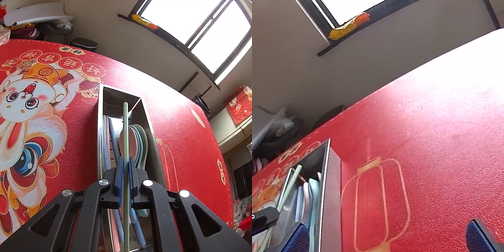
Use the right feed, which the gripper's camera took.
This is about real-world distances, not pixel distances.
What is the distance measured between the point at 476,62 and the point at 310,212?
393mm

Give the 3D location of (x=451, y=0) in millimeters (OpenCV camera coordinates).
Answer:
(412, -767, 1094)

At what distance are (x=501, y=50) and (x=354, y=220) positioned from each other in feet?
1.377

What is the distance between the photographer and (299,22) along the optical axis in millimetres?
1135

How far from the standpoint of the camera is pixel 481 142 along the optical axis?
8.43 inches

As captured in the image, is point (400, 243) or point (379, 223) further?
point (379, 223)

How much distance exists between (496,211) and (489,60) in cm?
32.8

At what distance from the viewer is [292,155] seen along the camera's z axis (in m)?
0.564

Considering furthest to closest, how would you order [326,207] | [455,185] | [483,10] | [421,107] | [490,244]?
[483,10]
[421,107]
[326,207]
[455,185]
[490,244]

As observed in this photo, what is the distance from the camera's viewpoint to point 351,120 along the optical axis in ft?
1.659

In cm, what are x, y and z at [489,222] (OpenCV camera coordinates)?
(8.4, 6.9, 13.6)

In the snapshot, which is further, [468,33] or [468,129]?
[468,33]

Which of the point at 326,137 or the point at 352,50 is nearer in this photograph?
the point at 326,137

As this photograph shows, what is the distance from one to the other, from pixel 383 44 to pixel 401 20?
0.181 metres

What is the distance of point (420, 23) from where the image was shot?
3.791ft

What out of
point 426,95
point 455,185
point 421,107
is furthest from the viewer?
point 426,95

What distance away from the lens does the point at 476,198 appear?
0.530ft

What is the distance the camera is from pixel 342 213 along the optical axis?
0.799ft

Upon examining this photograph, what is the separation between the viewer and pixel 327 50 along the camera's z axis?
118.9cm

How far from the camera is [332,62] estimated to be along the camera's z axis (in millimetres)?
1239

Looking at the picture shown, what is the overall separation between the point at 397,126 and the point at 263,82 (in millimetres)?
1223

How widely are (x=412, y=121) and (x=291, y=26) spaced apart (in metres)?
1.148

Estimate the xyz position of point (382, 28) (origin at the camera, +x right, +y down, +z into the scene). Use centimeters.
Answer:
(2.2, -56.0, 116.8)
